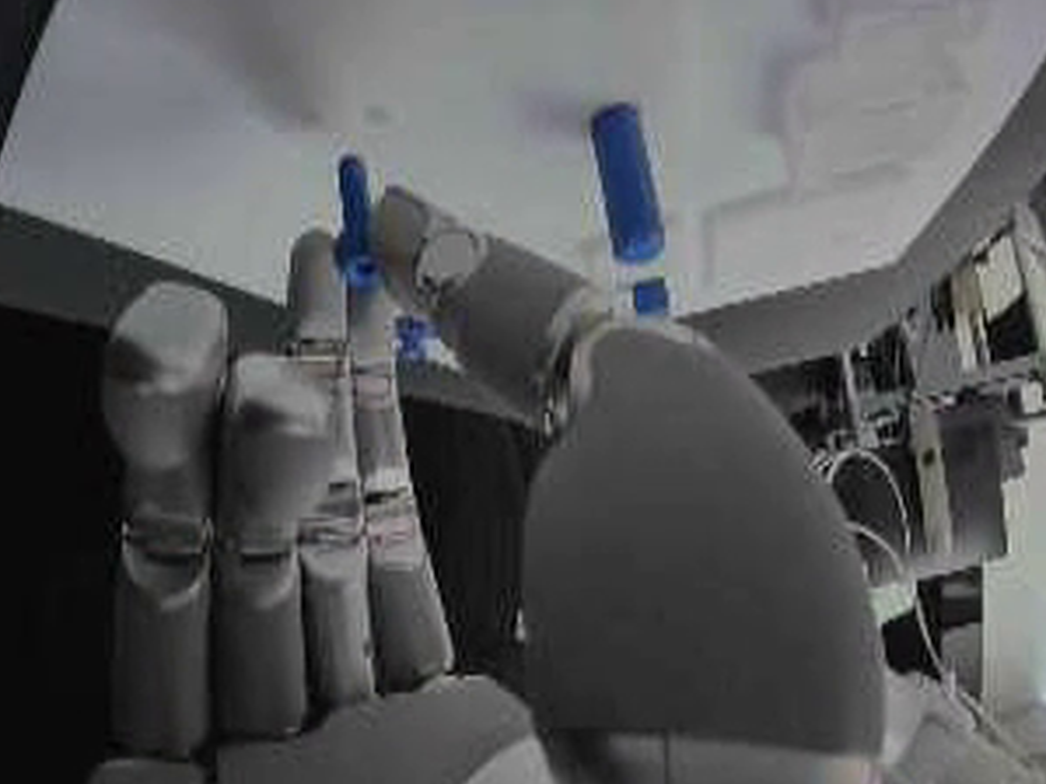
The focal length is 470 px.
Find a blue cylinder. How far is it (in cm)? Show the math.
Pixel: (617, 134)
Opposite edges: (613, 105), (642, 260)
Size in pixels = √((642 − 613)² + (260 − 105)²) = 158 px
Actual size ≈ 4.2 cm
Distance from the camera = focal length × actual size / size in pixels = 470 × 4.2 / 158 = 12.5 cm
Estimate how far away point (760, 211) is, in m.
0.204
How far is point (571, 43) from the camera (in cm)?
11.4
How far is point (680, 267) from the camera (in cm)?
26.6
